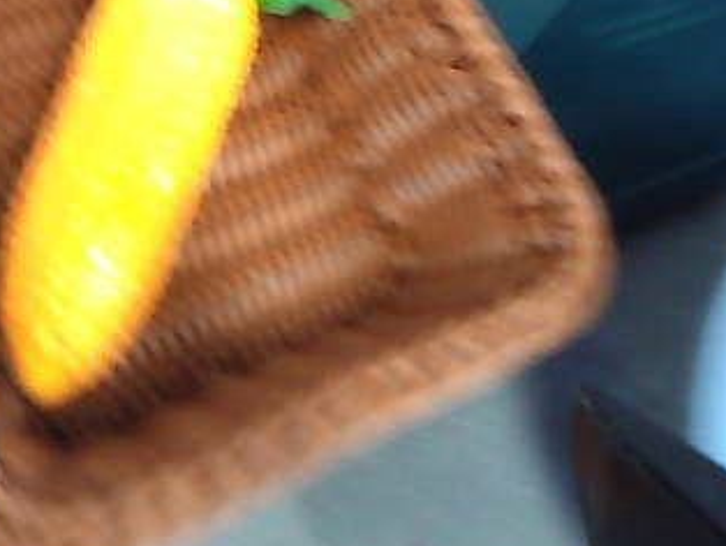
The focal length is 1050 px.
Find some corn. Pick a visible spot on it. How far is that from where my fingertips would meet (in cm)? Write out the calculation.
Where the fingertips would meet: pixel (291, 420), depth ≈ 12.3 cm
Corn: pixel (105, 202), depth ≈ 27.5 cm
Forward = object depth - fingertip depth = 27.5 - 12.3 = 15.2 cm
Right of the fingertips ≈ -4.8 cm
Down from the fingertips ≈ -2.1 cm
Distance = sqrt(forward^2 + right^2 + down^2) = sqrt(15.2^2 + (-4.8)^2 + (-2.1)^2) = 16.1 cm
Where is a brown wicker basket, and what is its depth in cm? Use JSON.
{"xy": [396, 241], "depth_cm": 33.9}
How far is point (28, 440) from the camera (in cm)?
27.1
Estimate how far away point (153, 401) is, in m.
0.300
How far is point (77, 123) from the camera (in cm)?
28.6
